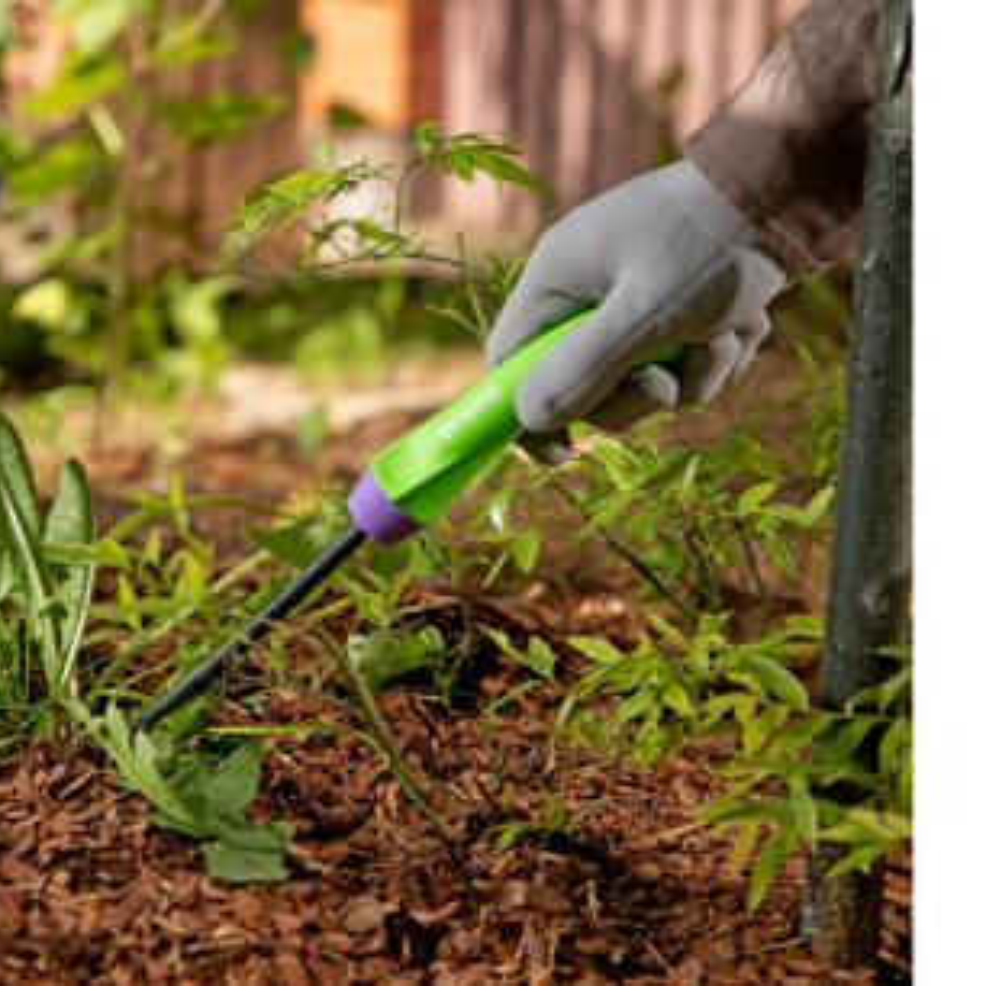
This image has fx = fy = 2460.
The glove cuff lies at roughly 40 inches from the camera.
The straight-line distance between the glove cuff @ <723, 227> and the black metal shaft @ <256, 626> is 11 inches.
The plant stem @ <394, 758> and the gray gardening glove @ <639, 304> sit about 8 inches from each other.
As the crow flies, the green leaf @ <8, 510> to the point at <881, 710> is 16 inches.
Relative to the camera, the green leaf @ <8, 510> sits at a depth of 43 inches.
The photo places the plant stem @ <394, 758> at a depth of 39 inches.
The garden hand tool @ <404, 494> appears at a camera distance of 41 inches.
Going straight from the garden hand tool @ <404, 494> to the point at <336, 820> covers 6 inches.
